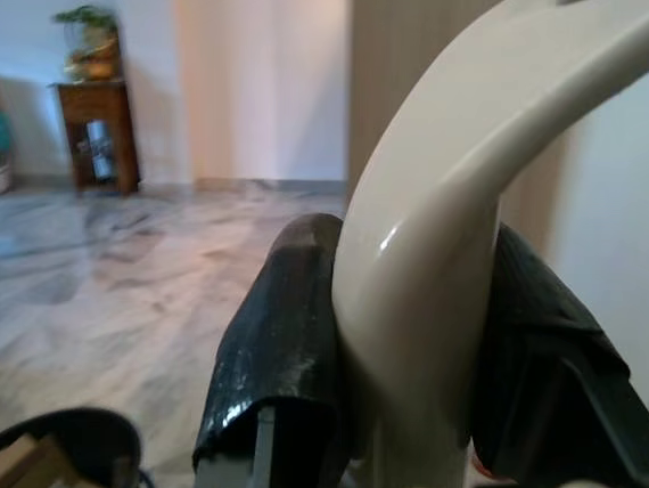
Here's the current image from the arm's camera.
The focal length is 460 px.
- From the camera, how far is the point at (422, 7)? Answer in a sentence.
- Relative to the camera, the point at (422, 7) sits at a depth of 82 centimeters.
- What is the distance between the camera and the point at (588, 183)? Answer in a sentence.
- The point at (588, 183) has a depth from the camera of 81 centimeters.
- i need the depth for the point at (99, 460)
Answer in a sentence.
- From the lens, the point at (99, 460) is about 82 centimeters away.
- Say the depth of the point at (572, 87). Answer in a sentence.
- The image puts the point at (572, 87) at a depth of 7 centimeters.
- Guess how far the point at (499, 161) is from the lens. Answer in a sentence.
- The camera sees the point at (499, 161) at a depth of 7 centimeters.
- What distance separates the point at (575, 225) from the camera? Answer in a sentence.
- From the viewpoint of this photo, the point at (575, 225) is 85 centimeters away.
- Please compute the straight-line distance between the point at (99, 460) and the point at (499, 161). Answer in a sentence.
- From the point at (99, 460) to the point at (499, 161) it is 94 centimeters.
